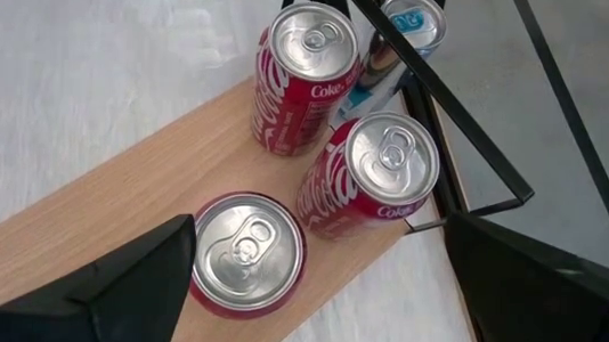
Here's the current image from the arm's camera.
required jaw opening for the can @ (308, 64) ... 6.0 centimetres.
